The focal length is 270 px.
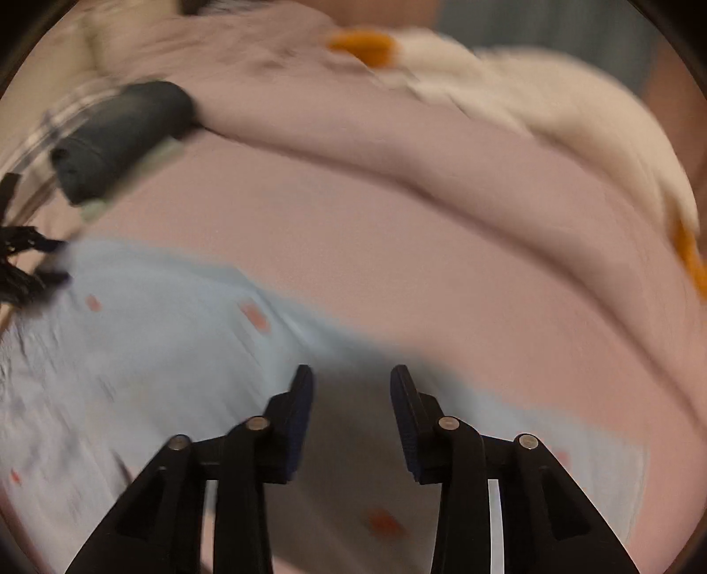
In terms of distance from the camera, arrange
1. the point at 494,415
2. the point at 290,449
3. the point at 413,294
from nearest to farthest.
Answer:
the point at 290,449, the point at 494,415, the point at 413,294

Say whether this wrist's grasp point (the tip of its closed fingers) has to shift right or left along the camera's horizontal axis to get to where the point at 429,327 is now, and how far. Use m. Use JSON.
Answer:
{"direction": "right", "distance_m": 0.050}

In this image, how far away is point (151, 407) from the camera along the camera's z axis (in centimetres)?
13.3

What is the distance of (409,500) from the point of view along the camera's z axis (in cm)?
12.1

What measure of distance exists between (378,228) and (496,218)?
0.11 metres

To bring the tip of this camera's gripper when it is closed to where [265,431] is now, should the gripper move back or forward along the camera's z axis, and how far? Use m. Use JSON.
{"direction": "back", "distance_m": 0.056}

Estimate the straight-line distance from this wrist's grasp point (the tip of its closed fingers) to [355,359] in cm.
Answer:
3.4

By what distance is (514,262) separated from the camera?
0.701 feet

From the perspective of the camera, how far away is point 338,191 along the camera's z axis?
0.24 meters

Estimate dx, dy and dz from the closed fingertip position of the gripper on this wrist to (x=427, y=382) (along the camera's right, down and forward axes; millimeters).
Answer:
(44, 12, 29)

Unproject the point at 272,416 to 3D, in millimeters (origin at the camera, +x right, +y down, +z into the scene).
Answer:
(-27, 38, 84)

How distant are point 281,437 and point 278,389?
0.08m

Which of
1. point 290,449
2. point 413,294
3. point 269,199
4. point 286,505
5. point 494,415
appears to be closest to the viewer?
point 290,449

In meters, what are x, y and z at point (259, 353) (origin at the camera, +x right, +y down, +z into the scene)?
(-0.058, 0.031, 0.161)

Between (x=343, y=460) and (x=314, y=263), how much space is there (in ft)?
0.44

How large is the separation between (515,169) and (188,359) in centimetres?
29.9

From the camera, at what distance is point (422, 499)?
0.12 m

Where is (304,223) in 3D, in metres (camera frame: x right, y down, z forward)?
(-0.040, -0.067, 0.221)

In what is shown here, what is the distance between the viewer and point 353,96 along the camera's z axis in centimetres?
23.7

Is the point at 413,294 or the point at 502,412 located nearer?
the point at 502,412

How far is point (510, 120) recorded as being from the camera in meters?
0.24

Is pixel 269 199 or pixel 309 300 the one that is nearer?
pixel 309 300

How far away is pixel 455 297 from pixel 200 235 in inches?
8.56

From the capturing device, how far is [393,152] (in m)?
0.22

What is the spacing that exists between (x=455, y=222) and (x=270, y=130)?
23.0cm

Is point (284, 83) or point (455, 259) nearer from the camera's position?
point (455, 259)

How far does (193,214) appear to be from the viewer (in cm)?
22.5
